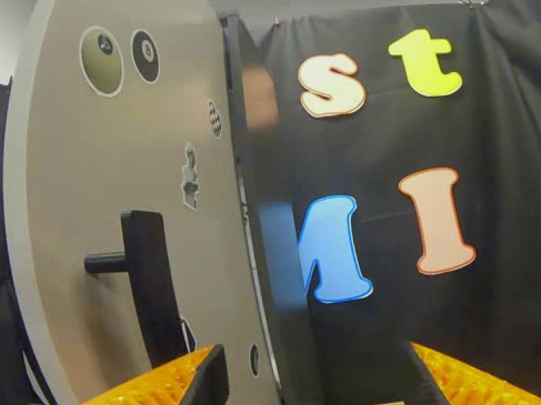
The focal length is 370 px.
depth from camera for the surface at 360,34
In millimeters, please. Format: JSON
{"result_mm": 915}
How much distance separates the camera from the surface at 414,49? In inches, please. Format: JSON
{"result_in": 33}
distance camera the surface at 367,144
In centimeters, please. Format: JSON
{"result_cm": 85}
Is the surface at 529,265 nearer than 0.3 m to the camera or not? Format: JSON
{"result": false}
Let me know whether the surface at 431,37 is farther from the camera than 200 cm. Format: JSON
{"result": false}
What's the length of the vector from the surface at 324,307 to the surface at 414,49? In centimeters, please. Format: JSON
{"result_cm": 83}
